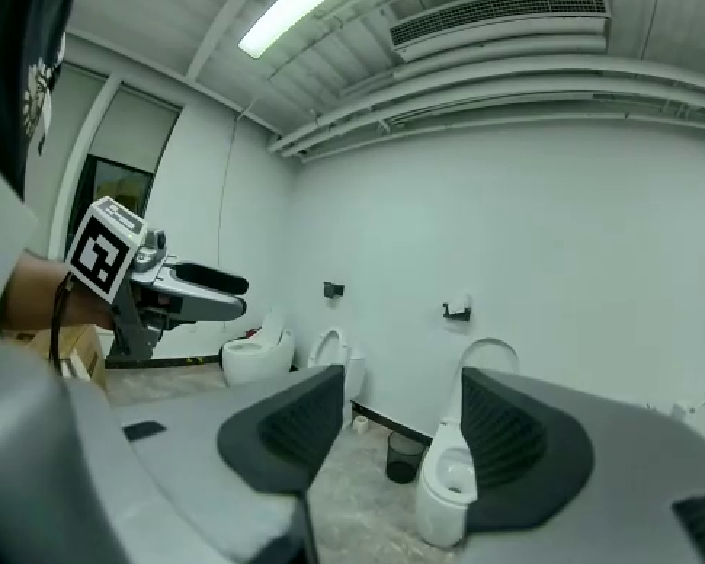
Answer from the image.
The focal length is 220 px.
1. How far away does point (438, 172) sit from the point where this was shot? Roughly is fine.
Maybe 153 centimetres.
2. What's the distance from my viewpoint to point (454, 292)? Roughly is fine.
Its depth is about 141 centimetres.
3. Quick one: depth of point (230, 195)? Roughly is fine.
I'd say 236 centimetres.
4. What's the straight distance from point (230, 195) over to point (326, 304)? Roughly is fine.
Roughly 169 centimetres.
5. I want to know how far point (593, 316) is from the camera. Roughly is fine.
It's 80 centimetres away.
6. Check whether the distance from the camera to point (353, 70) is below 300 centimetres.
yes
